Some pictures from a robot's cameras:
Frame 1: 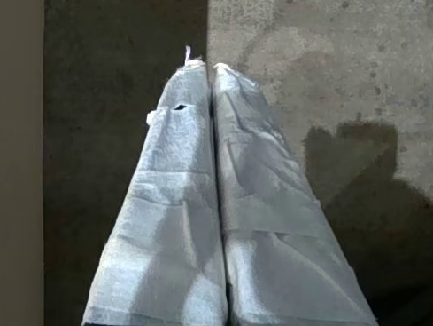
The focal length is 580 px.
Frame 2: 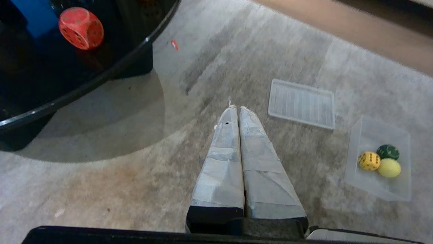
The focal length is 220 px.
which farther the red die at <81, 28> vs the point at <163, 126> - The point at <163, 126>.
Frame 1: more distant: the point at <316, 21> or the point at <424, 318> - The point at <316, 21>.
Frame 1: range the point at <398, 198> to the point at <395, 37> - 16.0 centimeters.
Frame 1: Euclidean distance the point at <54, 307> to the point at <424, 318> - 37.4 centimeters.
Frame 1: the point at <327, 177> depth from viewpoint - 59.8 centimeters.
